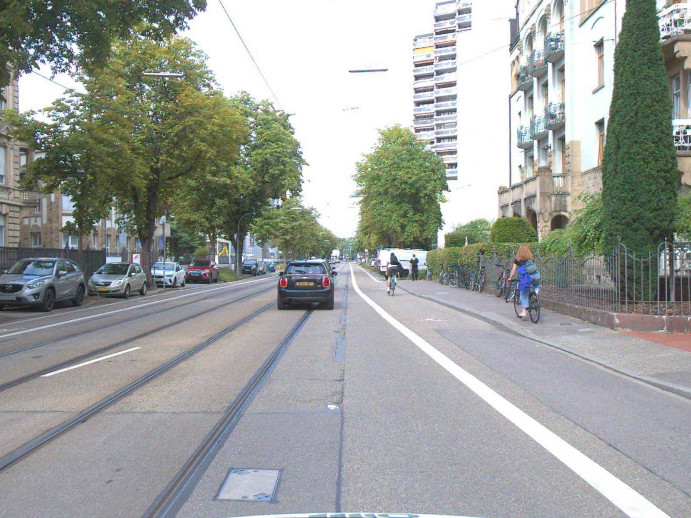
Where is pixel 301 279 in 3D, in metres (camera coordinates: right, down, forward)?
(-1.28, 0.57, 20.03)

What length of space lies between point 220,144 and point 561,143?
58.5 feet

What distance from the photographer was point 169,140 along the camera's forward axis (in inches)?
1320

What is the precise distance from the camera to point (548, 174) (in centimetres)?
3460

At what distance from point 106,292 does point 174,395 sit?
23019 millimetres

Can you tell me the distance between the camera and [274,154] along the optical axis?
60097 millimetres

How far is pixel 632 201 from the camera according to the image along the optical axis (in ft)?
49.5

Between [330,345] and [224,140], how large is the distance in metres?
23.3

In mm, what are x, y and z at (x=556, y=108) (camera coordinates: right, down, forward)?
(11205, -7608, 37389)

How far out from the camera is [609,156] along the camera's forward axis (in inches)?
624

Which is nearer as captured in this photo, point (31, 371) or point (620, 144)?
point (31, 371)

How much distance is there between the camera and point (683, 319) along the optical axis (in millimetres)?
13506

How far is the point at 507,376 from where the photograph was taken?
9259 mm

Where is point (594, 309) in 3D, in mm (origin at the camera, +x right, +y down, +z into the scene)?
(5497, 1057, 15571)

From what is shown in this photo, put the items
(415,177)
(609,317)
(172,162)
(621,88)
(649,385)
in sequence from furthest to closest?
(415,177)
(172,162)
(621,88)
(609,317)
(649,385)

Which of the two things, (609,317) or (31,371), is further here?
(609,317)

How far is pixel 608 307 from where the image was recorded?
1539 cm

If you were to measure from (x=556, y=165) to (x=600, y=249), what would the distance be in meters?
21.5

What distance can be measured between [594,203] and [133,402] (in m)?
13.6

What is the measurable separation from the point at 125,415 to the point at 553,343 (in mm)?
8653

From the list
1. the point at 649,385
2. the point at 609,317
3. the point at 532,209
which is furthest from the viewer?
the point at 532,209

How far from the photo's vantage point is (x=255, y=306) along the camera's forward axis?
22302 mm

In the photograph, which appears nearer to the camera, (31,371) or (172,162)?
(31,371)
